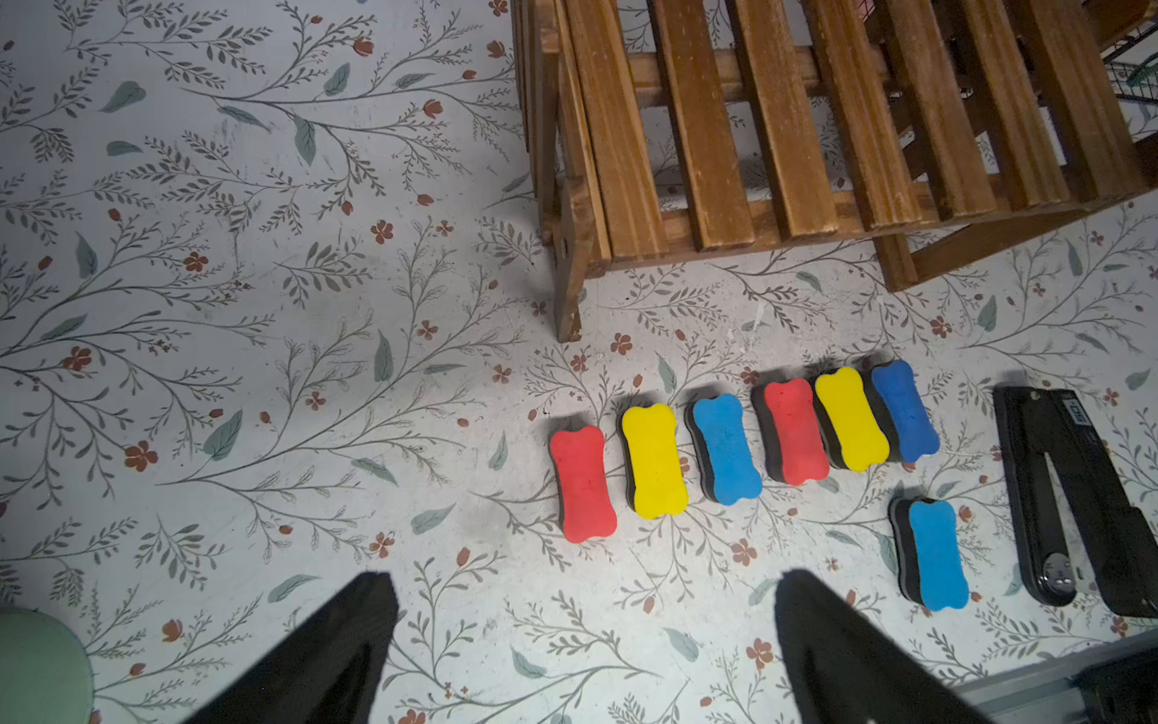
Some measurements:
will need to grip the red eraser seen at <576, 448>, how wide is it
No need to be exact.
Answer: 3 centimetres
Before I pick it up, is the yellow eraser seen at <649, 423> wider than 2 centimetres?
Answer: yes
What's the range from the camera to the blue eraser seen at <894, 383>? No need to be exact.
Answer: 31 centimetres
